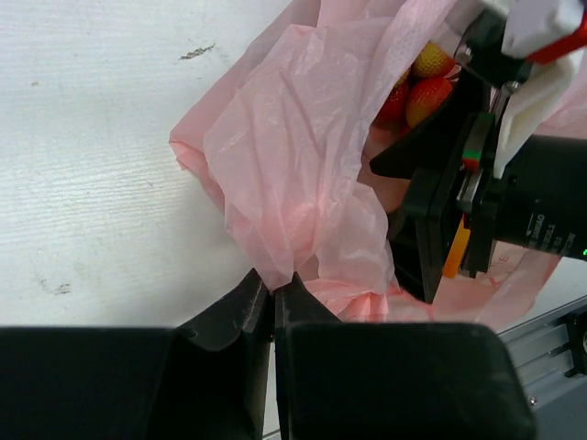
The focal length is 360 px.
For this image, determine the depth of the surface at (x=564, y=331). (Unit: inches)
15.1 in
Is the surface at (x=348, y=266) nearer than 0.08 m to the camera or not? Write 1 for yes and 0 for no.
0
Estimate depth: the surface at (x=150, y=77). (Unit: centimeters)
24.5 cm
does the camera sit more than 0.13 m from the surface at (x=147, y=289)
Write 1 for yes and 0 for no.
1
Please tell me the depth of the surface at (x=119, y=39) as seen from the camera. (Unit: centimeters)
24.0 cm
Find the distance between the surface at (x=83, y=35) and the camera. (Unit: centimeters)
23.2 cm
